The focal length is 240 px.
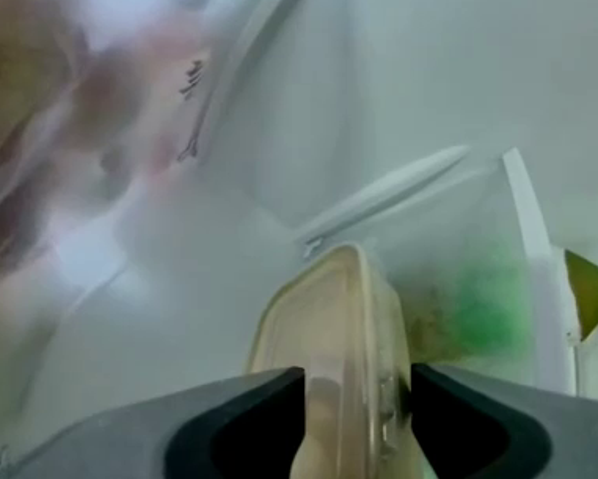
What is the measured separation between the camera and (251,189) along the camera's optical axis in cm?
28.6

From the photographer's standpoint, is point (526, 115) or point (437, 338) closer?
point (526, 115)

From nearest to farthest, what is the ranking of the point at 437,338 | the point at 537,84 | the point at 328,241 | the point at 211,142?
1. the point at 537,84
2. the point at 437,338
3. the point at 211,142
4. the point at 328,241

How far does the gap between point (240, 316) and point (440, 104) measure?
0.282 metres

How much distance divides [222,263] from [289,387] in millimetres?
216

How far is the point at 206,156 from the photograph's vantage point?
0.891ft

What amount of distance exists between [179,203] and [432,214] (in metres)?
0.271

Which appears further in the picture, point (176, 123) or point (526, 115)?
point (176, 123)

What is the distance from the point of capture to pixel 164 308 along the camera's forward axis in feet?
0.763

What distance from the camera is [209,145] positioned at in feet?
0.844

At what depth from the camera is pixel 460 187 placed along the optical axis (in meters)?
0.170

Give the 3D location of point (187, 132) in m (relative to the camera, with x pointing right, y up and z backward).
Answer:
(-0.116, 0.107, -0.232)

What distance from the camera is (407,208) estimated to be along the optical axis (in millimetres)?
209

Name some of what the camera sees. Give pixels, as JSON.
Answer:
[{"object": "tan translucent lidded container", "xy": [328, 374]}]

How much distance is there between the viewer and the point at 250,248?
0.298m

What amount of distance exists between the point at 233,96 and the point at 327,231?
0.175 metres

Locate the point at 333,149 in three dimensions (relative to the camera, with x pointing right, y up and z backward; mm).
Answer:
(28, 80, -203)

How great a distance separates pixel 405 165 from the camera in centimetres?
18.3
